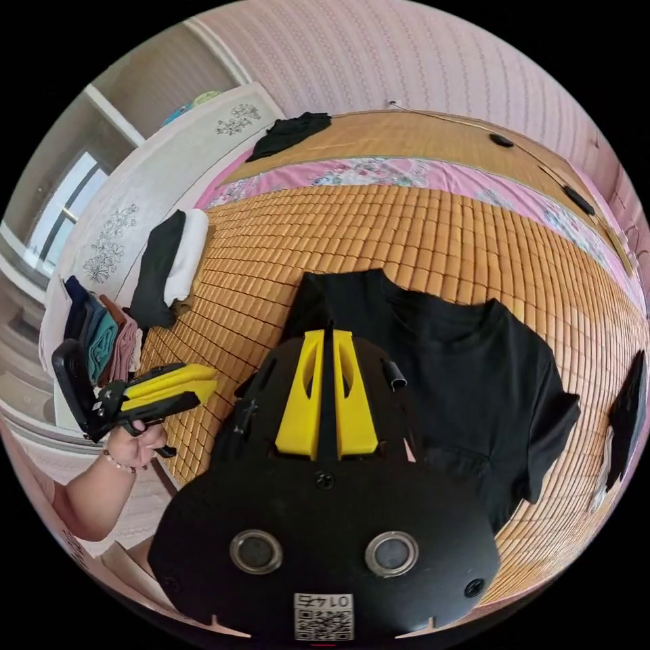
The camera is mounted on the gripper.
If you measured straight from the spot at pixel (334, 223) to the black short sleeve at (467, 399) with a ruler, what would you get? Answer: Approx. 40 cm
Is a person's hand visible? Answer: Yes, at the left.
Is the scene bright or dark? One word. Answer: Bright
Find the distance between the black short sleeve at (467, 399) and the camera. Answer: Approx. 19 cm
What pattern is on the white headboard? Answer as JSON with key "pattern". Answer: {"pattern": "floral"}
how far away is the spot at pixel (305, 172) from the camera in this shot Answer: Approx. 52 cm
